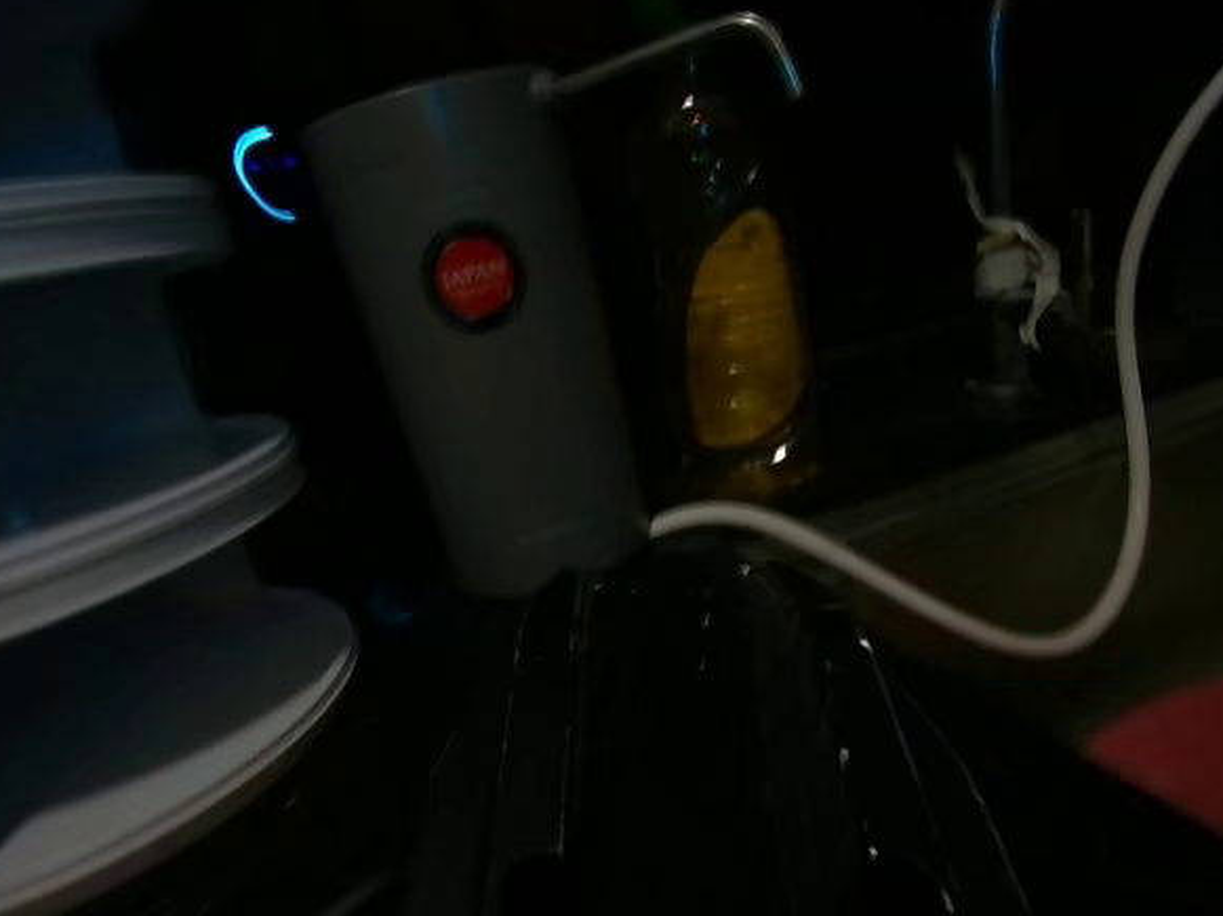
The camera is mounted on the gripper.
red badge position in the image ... (476, 321)
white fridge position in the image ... not in this picture
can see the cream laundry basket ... no
